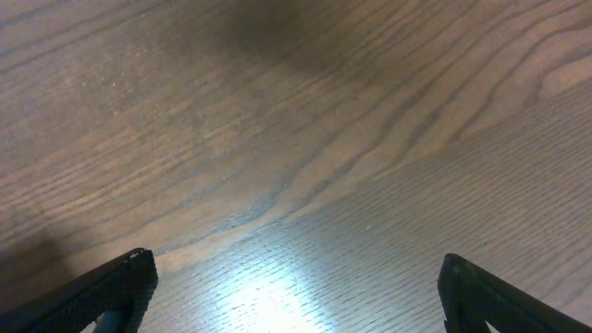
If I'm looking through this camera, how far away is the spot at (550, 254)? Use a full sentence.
The spot at (550, 254) lies at roughly 24.2 centimetres from the camera.
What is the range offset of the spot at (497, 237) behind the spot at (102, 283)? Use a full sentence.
The difference in camera distance, the spot at (497, 237) minus the spot at (102, 283), is 16.6 centimetres.
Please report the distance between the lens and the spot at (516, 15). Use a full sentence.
The image puts the spot at (516, 15) at a depth of 22.8 centimetres.
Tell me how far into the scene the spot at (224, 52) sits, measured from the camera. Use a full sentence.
The spot at (224, 52) lies at roughly 22.5 centimetres from the camera.
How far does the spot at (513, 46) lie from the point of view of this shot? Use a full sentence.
In this image, the depth of the spot at (513, 46) is roughly 22.9 centimetres.
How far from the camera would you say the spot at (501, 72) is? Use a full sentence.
Seen from the camera, the spot at (501, 72) lies at a depth of 23.1 centimetres.
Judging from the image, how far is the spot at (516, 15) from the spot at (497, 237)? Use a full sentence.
The distance from the spot at (516, 15) to the spot at (497, 237) is 17.4 centimetres.
